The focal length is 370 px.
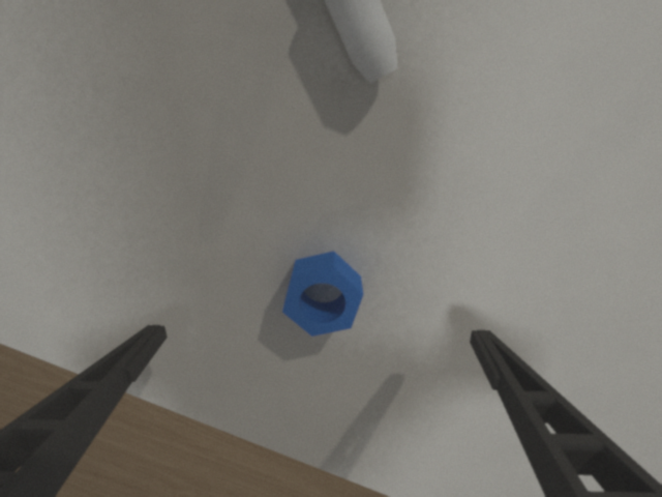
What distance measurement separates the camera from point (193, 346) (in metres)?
0.153

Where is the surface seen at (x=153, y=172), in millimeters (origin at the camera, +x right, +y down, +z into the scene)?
(-60, -26, 124)

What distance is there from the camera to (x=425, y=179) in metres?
0.124

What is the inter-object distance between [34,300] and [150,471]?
5.804ft

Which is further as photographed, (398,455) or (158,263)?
(398,455)

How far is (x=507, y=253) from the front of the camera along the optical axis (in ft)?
0.441

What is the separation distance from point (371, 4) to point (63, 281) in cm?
14.4

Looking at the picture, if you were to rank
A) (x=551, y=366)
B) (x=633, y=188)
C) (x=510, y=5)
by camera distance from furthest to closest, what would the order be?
(x=551, y=366)
(x=633, y=188)
(x=510, y=5)

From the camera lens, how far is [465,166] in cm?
12.2

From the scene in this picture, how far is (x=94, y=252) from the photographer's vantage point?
136 millimetres

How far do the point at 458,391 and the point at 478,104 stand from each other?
11.9 cm

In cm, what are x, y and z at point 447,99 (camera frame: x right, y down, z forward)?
(3.6, -4.6, 11.3)

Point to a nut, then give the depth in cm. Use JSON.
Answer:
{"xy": [323, 312], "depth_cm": 13.8}

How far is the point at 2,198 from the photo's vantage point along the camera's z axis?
0.128 m

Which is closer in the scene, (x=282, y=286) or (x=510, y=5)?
(x=510, y=5)

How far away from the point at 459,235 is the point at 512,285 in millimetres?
31

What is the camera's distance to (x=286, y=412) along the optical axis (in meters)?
0.168

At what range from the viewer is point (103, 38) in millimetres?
108
